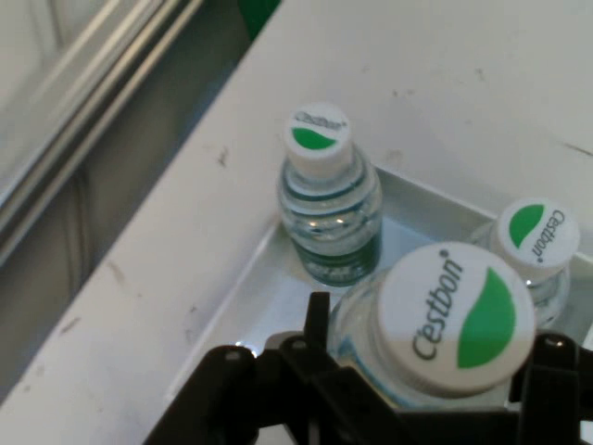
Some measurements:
Is the white cap located at x=453, y=314 at less than 74 millimeters from the camera?
1: Yes
2: No
Answer: 2: No
is pixel x=444, y=79 behind pixel x=262, y=304 depth-wise
1: Yes
2: No
Answer: 1: Yes
What's the camera depth reading for pixel x=8, y=202?
1: 526 millimeters
2: 371 millimeters
Answer: 1: 526 millimeters
Need depth of pixel x=514, y=374 from the camera.
1: 130 millimeters
2: 227 millimeters
Answer: 1: 130 millimeters
Which is nearer in depth, pixel x=334, y=227 or pixel x=149, y=373?
1: pixel x=334, y=227
2: pixel x=149, y=373
Answer: 1: pixel x=334, y=227
What depth does the camera see pixel x=80, y=175 at?
1: 721 millimeters
2: 343 millimeters
Answer: 1: 721 millimeters
How far apart are pixel x=80, y=175 and the white cap located at x=453, y=314 in real space, point to point?
1: 415 millimeters
2: 669 millimeters
Answer: 2: 669 millimeters
